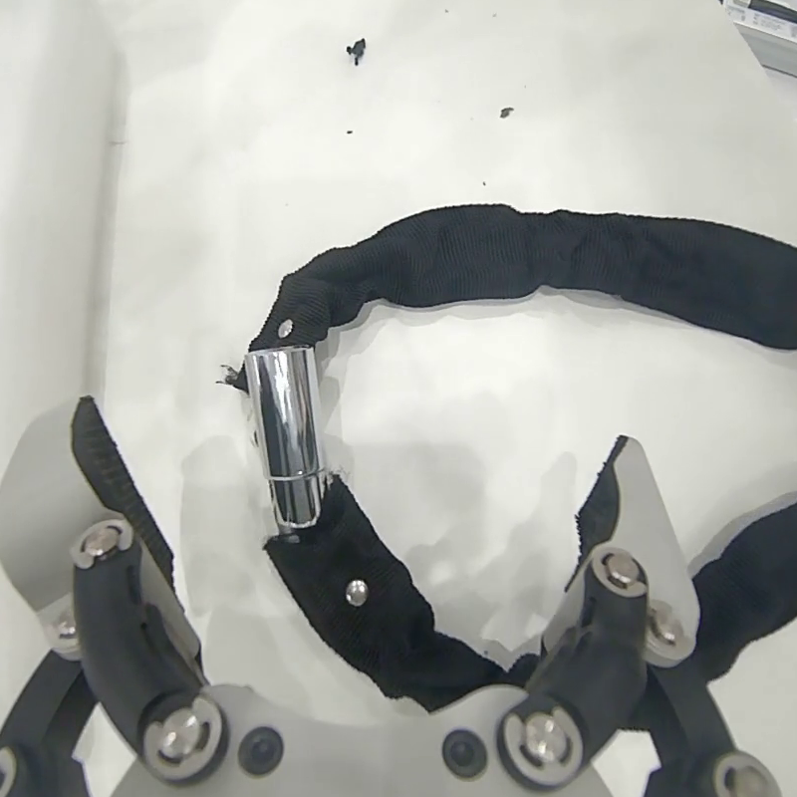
Could you tell me the width of the lock? No need to be exact.
Answer:
2 cm
wondering how long the lock is
No need to be exact.
Answer:
5 cm
